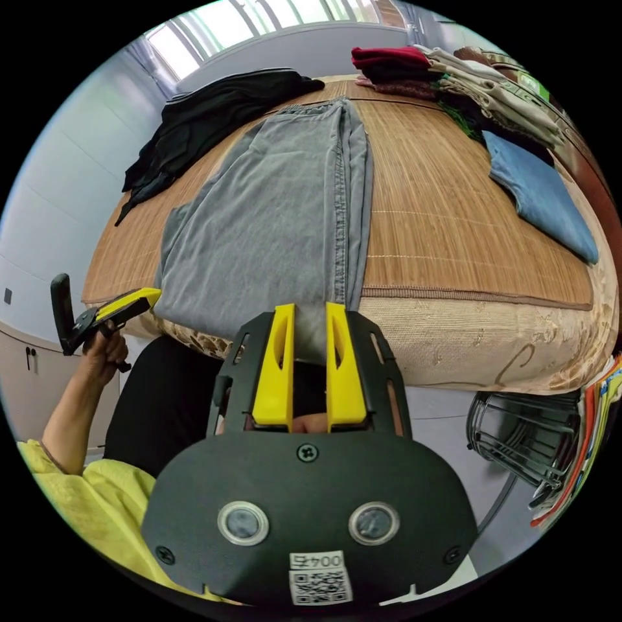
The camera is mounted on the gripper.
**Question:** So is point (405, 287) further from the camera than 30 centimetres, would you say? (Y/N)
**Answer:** N.

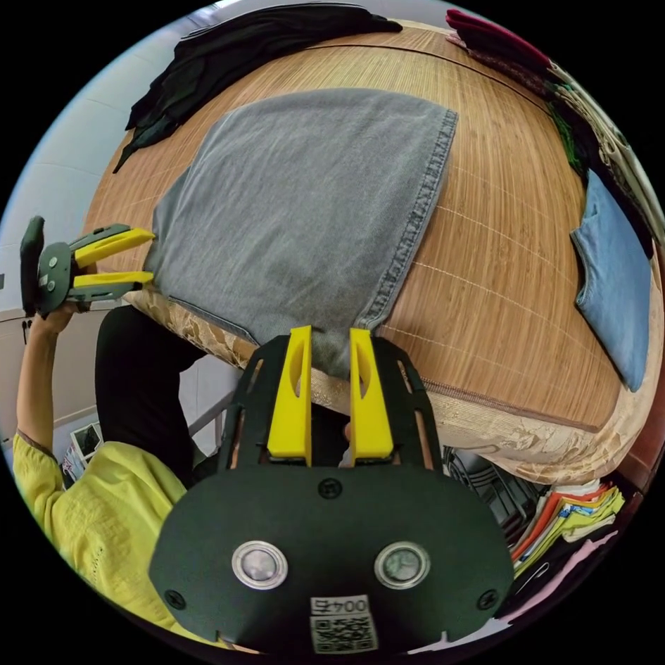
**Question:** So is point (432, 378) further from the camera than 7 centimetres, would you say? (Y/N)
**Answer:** Y.

